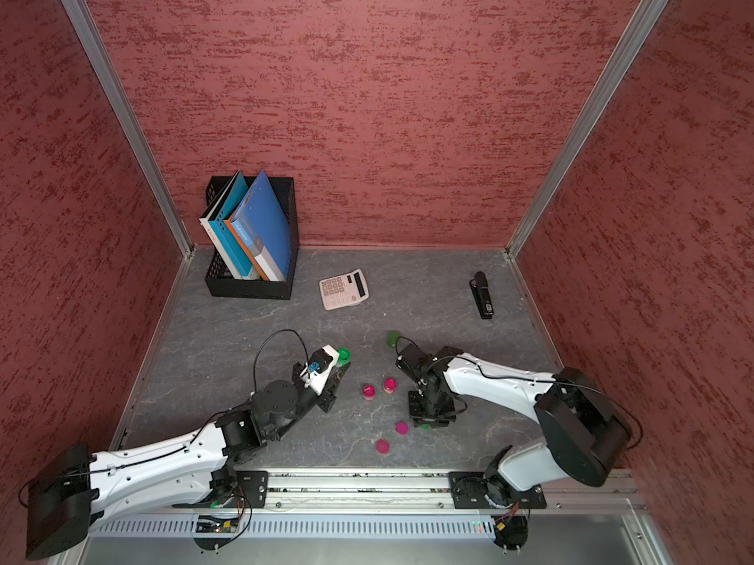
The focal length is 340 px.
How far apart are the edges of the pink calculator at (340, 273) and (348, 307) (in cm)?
12.4
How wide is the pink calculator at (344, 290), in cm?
15.2
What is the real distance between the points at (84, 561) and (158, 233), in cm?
82.6
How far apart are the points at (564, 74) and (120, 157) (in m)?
1.132
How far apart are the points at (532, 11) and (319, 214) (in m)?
0.729
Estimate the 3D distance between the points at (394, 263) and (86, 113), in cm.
93.5
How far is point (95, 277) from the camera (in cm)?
79.4
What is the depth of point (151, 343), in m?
1.039
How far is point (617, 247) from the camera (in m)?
0.818
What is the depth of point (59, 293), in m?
0.694
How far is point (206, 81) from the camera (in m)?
0.834
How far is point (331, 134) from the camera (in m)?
0.935
